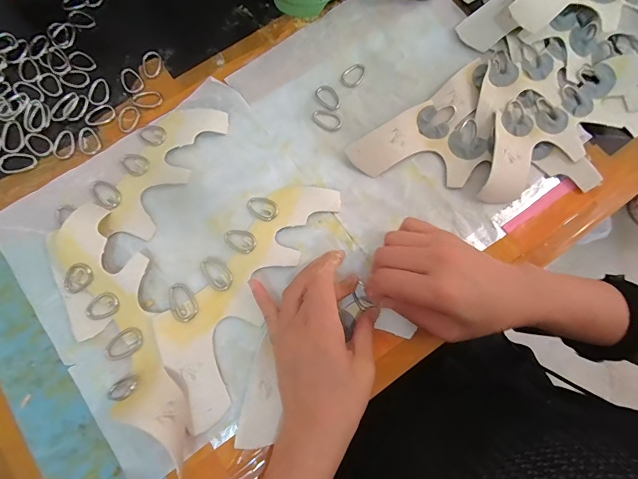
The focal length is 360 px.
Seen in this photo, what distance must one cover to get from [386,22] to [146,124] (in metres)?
0.269

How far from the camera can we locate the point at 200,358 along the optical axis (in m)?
0.300

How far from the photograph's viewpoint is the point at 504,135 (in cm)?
34.2

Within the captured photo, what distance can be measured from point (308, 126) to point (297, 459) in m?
0.283

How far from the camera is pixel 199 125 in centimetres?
34.7

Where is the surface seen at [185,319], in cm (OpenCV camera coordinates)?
(-11.3, 6.7, 30.7)

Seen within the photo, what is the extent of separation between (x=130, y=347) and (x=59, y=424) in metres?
0.078

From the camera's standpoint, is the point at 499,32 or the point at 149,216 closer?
the point at 149,216

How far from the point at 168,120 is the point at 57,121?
10.9cm

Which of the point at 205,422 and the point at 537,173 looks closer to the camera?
the point at 205,422

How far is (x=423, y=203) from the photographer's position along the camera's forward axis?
1.121 ft

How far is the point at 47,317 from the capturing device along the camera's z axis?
0.311 meters

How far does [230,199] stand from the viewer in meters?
0.334

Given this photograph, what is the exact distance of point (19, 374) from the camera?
29.8cm

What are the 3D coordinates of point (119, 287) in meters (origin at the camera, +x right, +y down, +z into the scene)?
(-0.169, 0.040, 0.306)

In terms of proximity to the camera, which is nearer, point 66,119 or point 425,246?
point 425,246

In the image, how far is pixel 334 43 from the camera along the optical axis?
1.231ft

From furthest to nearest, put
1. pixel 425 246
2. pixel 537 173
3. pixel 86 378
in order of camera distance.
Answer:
pixel 537 173 > pixel 86 378 > pixel 425 246

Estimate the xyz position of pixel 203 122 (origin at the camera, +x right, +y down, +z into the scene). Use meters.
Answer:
(-0.111, -0.112, 0.347)

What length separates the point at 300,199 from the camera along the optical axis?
33.6 cm

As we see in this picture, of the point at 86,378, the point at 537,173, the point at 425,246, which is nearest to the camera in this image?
the point at 425,246

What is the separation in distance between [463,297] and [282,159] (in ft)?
0.664

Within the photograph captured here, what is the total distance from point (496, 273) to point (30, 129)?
0.438 meters
